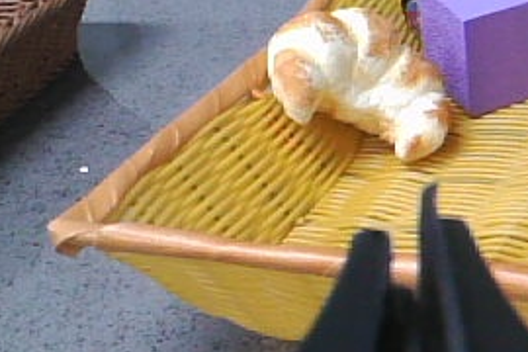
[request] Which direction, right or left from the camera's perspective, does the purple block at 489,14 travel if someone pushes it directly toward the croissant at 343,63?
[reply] left
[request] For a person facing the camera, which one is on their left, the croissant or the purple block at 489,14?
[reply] the purple block
